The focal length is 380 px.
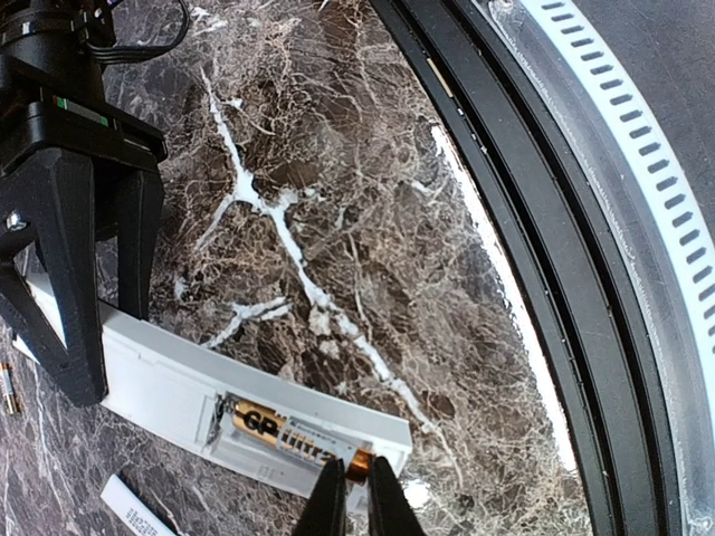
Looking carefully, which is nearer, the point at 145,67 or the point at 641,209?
the point at 641,209

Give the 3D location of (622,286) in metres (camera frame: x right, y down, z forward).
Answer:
(0.140, 0.009, 0.161)

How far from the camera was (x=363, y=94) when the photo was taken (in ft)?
0.646

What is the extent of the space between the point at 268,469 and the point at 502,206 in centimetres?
15.5

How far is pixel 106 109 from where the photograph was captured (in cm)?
11.2

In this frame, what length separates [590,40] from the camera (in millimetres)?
174

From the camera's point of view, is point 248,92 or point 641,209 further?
point 248,92

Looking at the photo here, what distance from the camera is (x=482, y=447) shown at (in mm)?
166

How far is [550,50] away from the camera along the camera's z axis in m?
0.178

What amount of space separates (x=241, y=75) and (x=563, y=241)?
0.209 m

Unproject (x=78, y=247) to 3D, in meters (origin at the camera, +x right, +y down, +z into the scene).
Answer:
(-0.078, -0.007, 0.092)

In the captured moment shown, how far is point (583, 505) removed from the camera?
151mm

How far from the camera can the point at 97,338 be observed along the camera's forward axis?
0.328 ft

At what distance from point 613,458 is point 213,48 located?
0.348 metres

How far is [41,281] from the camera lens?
108mm

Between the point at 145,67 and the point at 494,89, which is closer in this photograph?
the point at 494,89

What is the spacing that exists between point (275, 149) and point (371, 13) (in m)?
0.108
